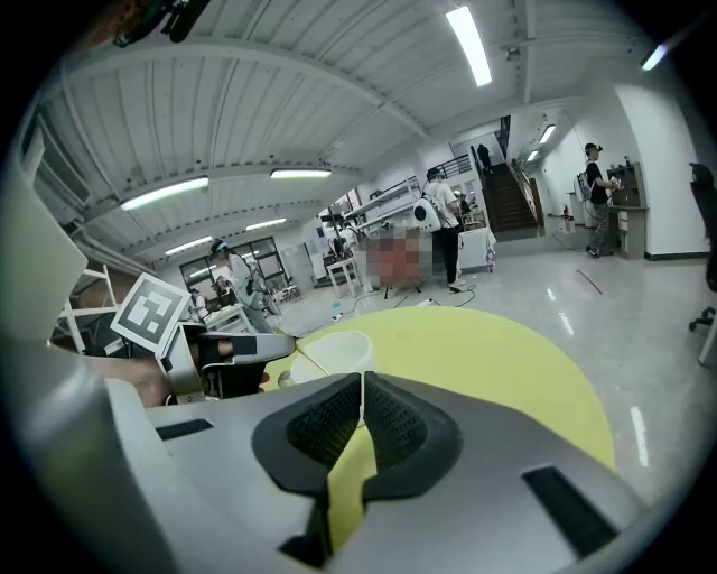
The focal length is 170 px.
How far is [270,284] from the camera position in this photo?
4.741m

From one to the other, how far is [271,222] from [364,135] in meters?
3.380

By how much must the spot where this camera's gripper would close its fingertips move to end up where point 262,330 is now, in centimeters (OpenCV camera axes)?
(-134.6, 50.2, 197.0)

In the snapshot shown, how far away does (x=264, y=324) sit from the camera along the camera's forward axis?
6.869 feet

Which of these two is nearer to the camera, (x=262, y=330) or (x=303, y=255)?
(x=262, y=330)

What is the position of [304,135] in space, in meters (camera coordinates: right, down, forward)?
(-0.940, -2.486, 2.096)

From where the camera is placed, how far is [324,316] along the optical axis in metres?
3.015

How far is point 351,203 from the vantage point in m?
5.652

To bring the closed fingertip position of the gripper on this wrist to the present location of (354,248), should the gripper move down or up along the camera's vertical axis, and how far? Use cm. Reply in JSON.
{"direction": "up", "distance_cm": 88.6}

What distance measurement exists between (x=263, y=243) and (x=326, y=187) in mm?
2537

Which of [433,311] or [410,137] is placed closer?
[433,311]

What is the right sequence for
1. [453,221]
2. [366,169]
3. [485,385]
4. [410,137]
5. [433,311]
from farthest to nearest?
[366,169] → [410,137] → [453,221] → [433,311] → [485,385]

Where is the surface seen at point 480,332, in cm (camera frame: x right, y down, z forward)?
(22.8, 8.4, 28.6)

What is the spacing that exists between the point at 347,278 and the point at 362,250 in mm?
641

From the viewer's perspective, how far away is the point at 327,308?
133.19 inches

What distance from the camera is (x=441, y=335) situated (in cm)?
32.5

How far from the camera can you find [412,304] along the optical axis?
89.13 inches

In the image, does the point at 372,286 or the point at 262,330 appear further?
the point at 372,286

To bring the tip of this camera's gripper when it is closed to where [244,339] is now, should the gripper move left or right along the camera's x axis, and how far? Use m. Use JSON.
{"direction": "left", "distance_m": 0.118}

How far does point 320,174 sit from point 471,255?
3140 millimetres

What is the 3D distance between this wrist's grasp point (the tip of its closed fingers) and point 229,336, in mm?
139

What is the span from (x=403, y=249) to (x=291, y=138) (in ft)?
8.329

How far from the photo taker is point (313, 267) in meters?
5.167

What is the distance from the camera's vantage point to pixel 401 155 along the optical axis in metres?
3.321

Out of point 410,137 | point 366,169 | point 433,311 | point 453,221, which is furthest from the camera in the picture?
point 366,169

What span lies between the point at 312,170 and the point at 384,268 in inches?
89.23

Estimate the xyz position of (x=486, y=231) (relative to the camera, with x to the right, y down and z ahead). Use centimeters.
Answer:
(190.3, -88.6, 218.8)
